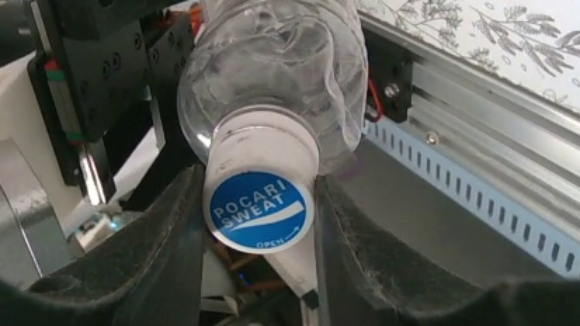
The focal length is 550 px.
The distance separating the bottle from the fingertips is 0.033 metres.
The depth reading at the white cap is 0.136 metres.
